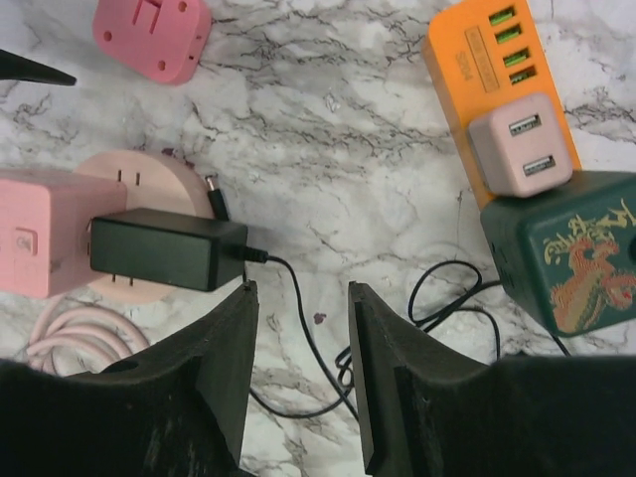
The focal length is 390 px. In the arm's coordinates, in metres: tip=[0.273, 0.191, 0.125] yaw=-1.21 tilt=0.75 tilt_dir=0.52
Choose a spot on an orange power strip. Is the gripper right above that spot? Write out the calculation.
Orange power strip: pixel (497, 80)
Where the gripper would land: (338, 249)
Gap right in the image ≈ 0.088 m
Gap up in the image ≈ 0.093 m
Image right, in the arm's axes = (cos(yaw), sin(yaw)) = (cos(-1.21), sin(-1.21)) = (0.353, -0.936)
Image up, in the arm's axes = (-sin(yaw), cos(yaw)) = (0.936, 0.353)
Move = gap right * image right + gap up * image up = 0.088 * (0.353, -0.936) + 0.093 * (0.936, 0.353) = (0.118, -0.050) m
Goal = tip + move = (0.273, 0.191) + (0.118, -0.050) = (0.391, 0.141) m
Length of the move = sqrt(0.118^2 + (-0.050)^2) = 0.128 m
Lined up (within 0.02 m)? 0.128 >= 0.02, so no
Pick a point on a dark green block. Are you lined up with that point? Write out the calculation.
Dark green block: pixel (571, 248)
Where the gripper would land: (338, 249)
Gap right in the image ≈ 0.102 m
Gap up in the image ≈ 0.014 m
Image right, in the arm's axes = (cos(yaw), sin(yaw)) = (cos(-1.21), sin(-1.21)) = (0.353, -0.936)
Image up, in the arm's axes = (-sin(yaw), cos(yaw)) = (0.936, 0.353)
Move = gap right * image right + gap up * image up = 0.102 * (0.353, -0.936) + 0.014 * (0.936, 0.353) = (0.049, -0.091) m
Goal = tip + move = (0.273, 0.191) + (0.049, -0.091) = (0.322, 0.100) m
Length of the move = sqrt(0.049^2 + (-0.091)^2) = 0.103 m
Lined up (within 0.02 m)? 0.103 >= 0.02, so no
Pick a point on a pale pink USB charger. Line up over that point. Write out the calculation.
Pale pink USB charger: pixel (522, 144)
Where the gripper would land: (338, 249)
Gap right in the image ≈ 0.086 m
Gap up in the image ≈ 0.056 m
Image right, in the arm's axes = (cos(yaw), sin(yaw)) = (cos(-1.21), sin(-1.21)) = (0.353, -0.936)
Image up, in the arm's axes = (-sin(yaw), cos(yaw)) = (0.936, 0.353)
Move = gap right * image right + gap up * image up = 0.086 * (0.353, -0.936) + 0.056 * (0.936, 0.353) = (0.083, -0.061) m
Goal = tip + move = (0.273, 0.191) + (0.083, -0.061) = (0.356, 0.130) m
Length of the move = sqrt(0.083^2 + (-0.061)^2) = 0.103 m
Lined up already (within 0.02 m)? 0.103 >= 0.02, so no
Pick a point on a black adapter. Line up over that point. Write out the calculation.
Black adapter: pixel (159, 248)
Where the gripper would land: (338, 249)
Gap right in the image ≈ -0.084 m
Gap up in the image ≈ 0.010 m
Image right, in the arm's axes = (cos(yaw), sin(yaw)) = (cos(-1.21), sin(-1.21)) = (0.353, -0.936)
Image up, in the arm's axes = (-sin(yaw), cos(yaw)) = (0.936, 0.353)
Move = gap right * image right + gap up * image up = -0.084 * (0.353, -0.936) + 0.010 * (0.936, 0.353) = (-0.020, 0.082) m
Goal = tip + move = (0.273, 0.191) + (-0.020, 0.082) = (0.253, 0.273) m
Length of the move = sqrt((-0.020)^2 + 0.082^2) = 0.084 m
Lined up already (within 0.02 m)? 0.084 >= 0.02, so no
